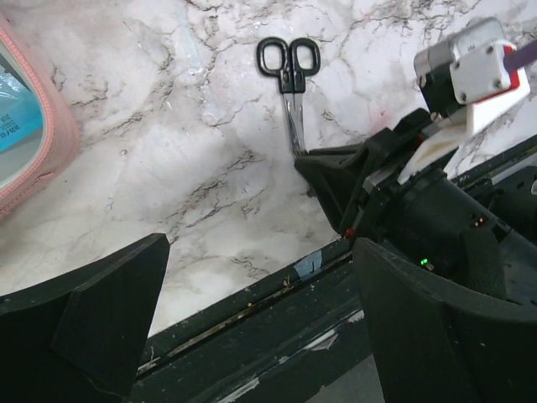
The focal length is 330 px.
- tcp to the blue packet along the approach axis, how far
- 8.3 centimetres
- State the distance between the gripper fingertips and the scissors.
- 20.1 centimetres
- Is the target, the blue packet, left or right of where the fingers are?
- Left
